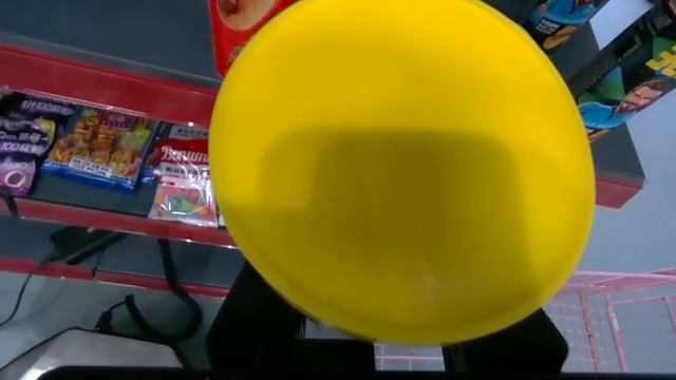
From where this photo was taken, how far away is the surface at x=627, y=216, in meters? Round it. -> approx. 1.72 m
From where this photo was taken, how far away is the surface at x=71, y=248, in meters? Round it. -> approx. 0.93 m
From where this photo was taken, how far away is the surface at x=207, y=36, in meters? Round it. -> approx. 0.34 m
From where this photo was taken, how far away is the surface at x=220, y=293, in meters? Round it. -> approx. 1.03 m
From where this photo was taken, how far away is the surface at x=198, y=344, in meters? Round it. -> approx. 1.03 m
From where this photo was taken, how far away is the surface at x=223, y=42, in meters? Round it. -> approx. 0.27 m
